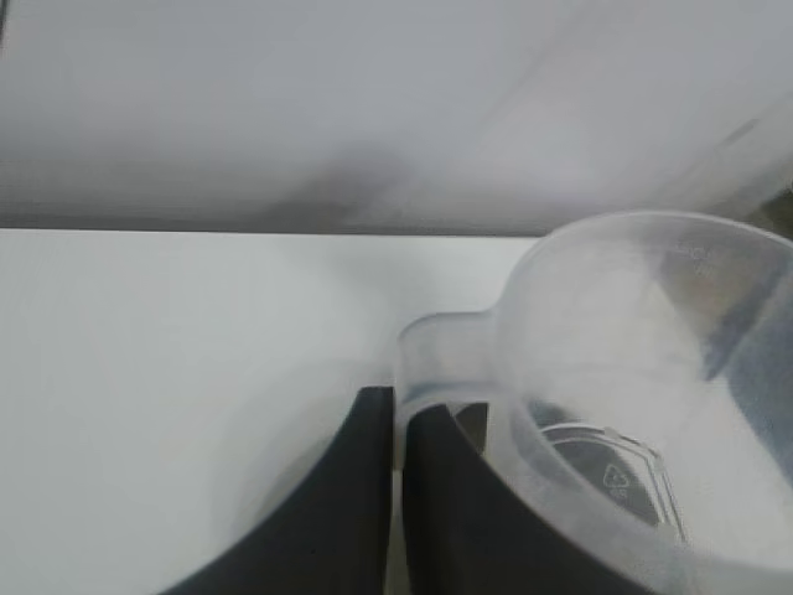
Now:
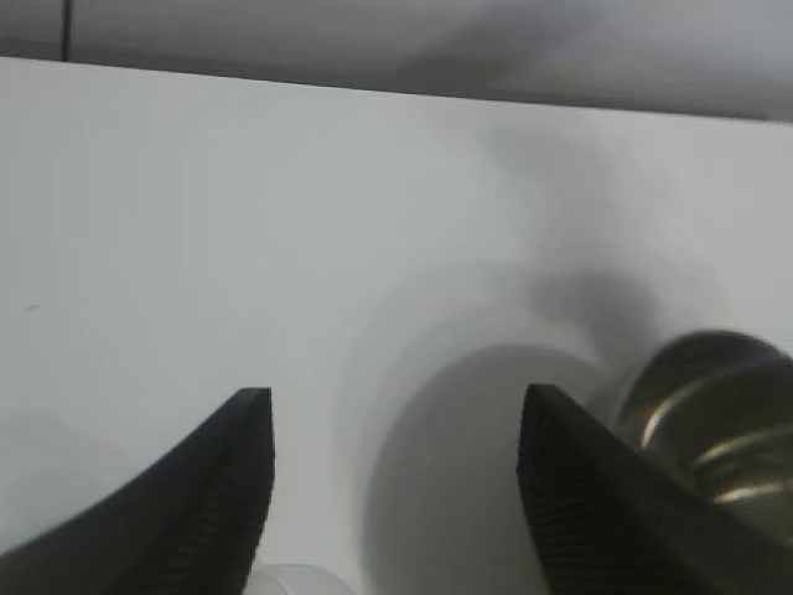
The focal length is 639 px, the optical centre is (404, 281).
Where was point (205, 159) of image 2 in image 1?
[63, 323]
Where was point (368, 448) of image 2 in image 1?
[232, 538]
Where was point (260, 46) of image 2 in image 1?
[107, 225]
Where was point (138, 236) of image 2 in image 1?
[7, 394]
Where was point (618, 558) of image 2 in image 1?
on the gripper
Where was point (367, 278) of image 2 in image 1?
[218, 396]
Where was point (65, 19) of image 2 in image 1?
out of view
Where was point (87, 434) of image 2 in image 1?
out of view
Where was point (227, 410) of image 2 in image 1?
on the gripper
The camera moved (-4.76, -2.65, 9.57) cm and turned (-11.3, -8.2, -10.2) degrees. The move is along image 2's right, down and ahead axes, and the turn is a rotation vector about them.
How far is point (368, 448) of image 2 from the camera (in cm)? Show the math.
Match in image 1: (232, 538)
Lens distortion: small
Without the rotation = (232, 538) rotated by (11.3, 8.2, 10.2) degrees = (305, 372)
Disparity in y = 372 - 448 = -76 px
Pixels from centre = 372 - 281 = 91 px
Depth = (focal length * move down - pixels from centre * move ahead) / disparity = (639 * (-2.65) - 91 * 9.57) / (-76) = (-1693.35 - 870.87) / (-76) = -2564.22 / (-76) = 33.7 cm
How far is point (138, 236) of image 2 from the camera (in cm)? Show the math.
Match in image 1: (7, 394)
Lens distortion: small
Without the rotation = (7, 394) rotated by (11.3, 8.2, 10.2) degrees = (124, 205)
Disparity in y = 205 - 236 = -31 px
Pixels from centre = 205 - 281 = -76 px
Depth = (focal length * move down - pixels from centre * move ahead) / disparity = (639 * (-2.65) - (-76) * 9.57) / (-31) = (-1693.35 - (-727.32)) / (-31) = -966.03 / (-31) = 31.2 cm
